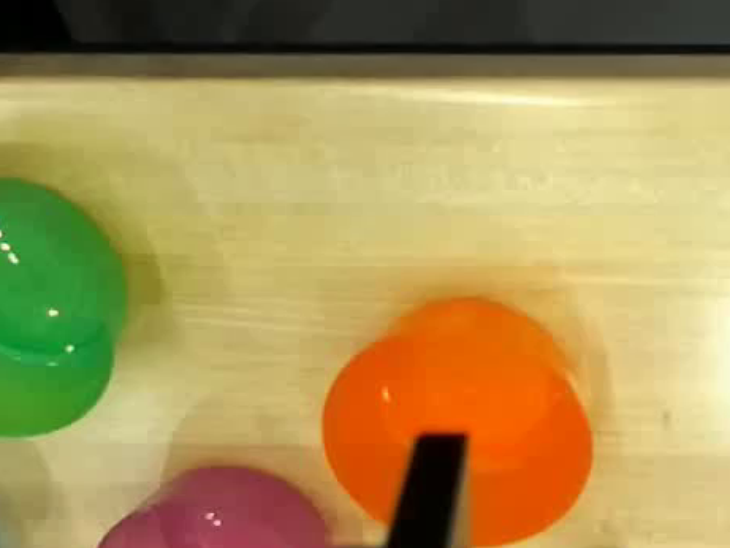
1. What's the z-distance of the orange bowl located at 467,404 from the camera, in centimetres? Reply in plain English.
The depth of the orange bowl located at 467,404 is 54.0 cm.
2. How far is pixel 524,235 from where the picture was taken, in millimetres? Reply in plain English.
The range from the camera to pixel 524,235 is 498 mm.
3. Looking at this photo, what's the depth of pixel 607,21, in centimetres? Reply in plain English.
Pixel 607,21 has a depth from the camera of 140.9 cm.
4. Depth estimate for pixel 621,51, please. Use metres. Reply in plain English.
The camera sees pixel 621,51 at a depth of 0.484 m.
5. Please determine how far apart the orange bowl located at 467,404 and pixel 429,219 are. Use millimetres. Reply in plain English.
The direct distance between the orange bowl located at 467,404 and pixel 429,219 works out to 93 mm.
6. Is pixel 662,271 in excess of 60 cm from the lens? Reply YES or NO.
NO
